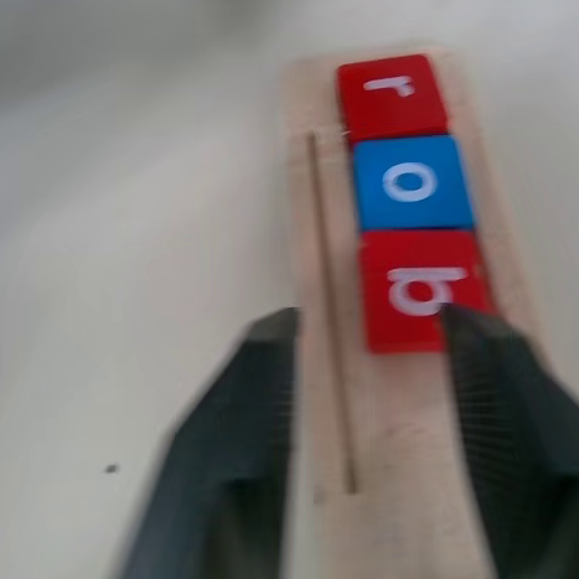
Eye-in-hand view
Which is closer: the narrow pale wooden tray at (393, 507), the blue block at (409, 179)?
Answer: narrow pale wooden tray
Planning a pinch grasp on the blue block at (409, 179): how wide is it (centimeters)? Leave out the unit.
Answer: 3.0
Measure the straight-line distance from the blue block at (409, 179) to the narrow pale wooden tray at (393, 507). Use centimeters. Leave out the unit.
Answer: 8.5
